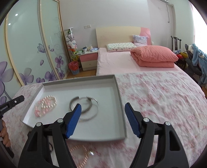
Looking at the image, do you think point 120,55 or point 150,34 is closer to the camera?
point 120,55

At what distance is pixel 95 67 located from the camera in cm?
196.2

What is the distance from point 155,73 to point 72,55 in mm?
2041

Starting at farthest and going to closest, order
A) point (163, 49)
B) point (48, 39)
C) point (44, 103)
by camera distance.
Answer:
point (48, 39), point (163, 49), point (44, 103)

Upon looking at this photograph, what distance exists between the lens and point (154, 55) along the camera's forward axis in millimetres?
848

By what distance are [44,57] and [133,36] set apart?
2051 millimetres

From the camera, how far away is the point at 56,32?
137.7 cm

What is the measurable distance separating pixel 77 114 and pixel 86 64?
192.4cm

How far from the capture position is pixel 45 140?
0.160 ft

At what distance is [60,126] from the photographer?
61mm

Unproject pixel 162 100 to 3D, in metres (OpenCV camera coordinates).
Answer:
(0.181, 0.050, 0.194)

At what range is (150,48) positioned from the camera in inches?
36.63

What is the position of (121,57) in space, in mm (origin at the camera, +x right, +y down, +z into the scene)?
(307, -464, 1312)

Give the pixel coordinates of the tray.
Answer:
(116,90)

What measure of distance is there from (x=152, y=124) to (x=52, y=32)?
1.983 meters

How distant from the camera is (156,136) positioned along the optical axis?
11.9 centimetres

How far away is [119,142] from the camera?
129 millimetres

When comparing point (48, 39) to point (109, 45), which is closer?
point (48, 39)
